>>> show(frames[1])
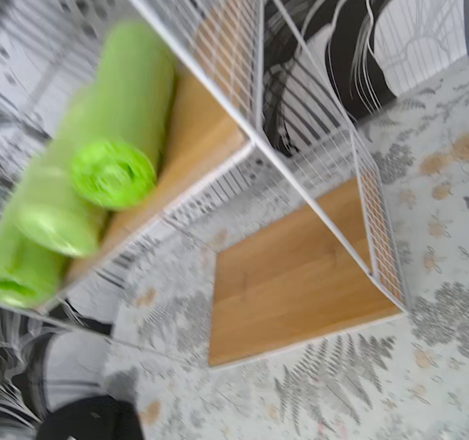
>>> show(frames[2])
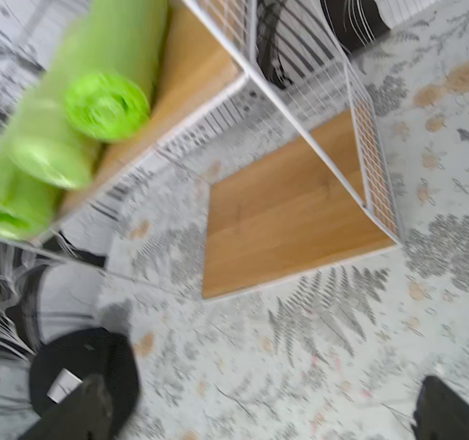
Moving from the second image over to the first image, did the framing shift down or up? up
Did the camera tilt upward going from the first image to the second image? no
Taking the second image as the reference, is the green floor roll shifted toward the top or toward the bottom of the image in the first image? toward the bottom
